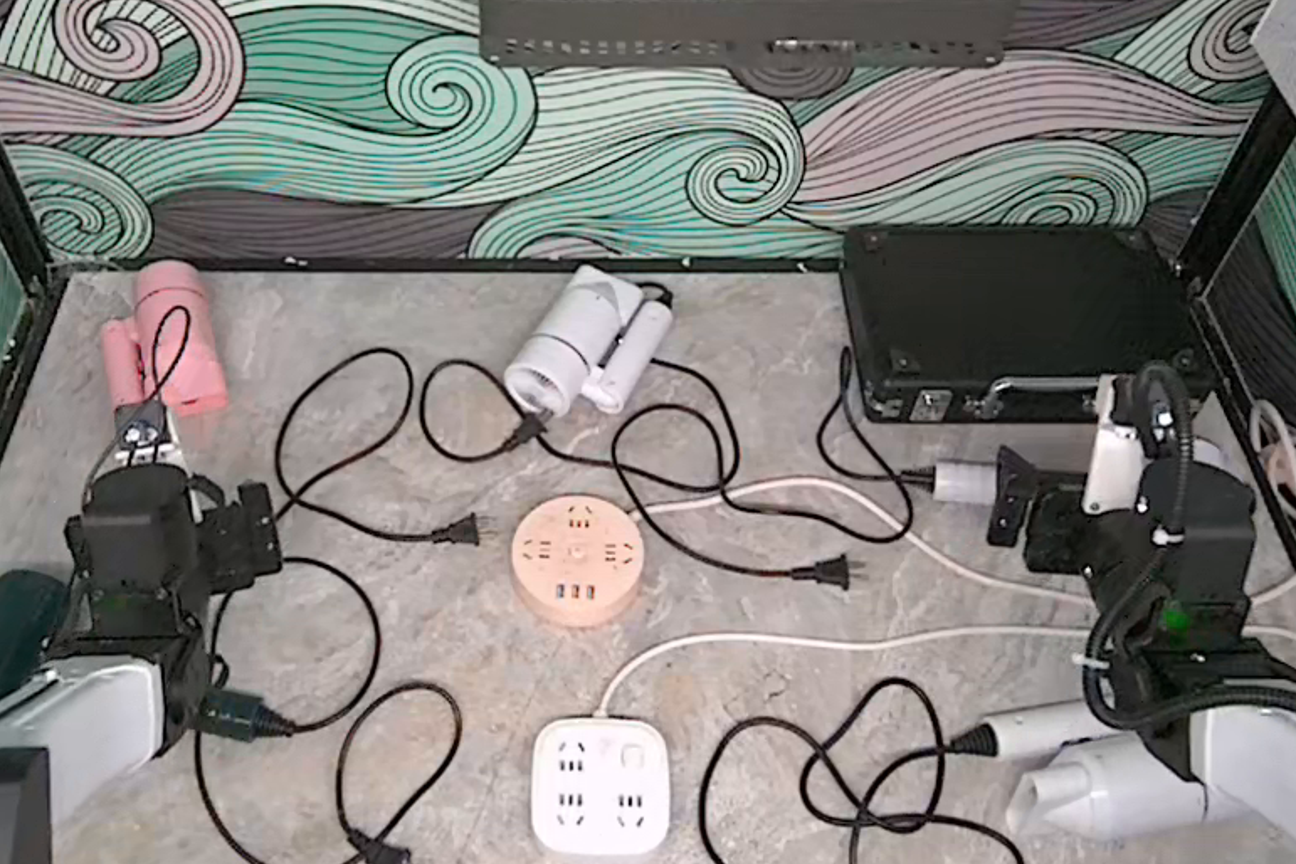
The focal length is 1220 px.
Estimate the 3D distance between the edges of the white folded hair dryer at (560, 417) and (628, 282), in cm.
15.7
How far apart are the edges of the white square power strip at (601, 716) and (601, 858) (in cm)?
9.6
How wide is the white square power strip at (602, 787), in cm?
10.1
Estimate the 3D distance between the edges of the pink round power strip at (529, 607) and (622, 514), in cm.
10.9
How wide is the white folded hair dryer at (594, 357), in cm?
12.2
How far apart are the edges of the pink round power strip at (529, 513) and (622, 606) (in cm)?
10.7
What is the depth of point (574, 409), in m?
1.10
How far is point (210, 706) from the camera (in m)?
0.89
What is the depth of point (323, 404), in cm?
112.8
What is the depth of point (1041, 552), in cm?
82.5
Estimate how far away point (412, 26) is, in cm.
107.6
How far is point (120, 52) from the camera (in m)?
1.09
